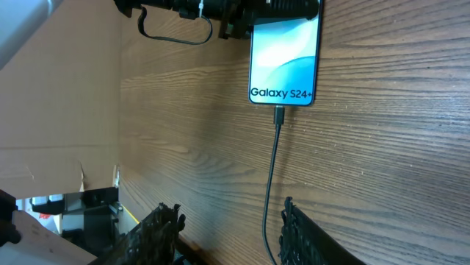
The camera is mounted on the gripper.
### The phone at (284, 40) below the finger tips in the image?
No

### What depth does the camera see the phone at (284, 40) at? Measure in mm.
Around 281 mm

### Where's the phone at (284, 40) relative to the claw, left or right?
Right

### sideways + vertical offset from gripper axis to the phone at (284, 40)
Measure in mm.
Right: 59 mm, up: 52 mm

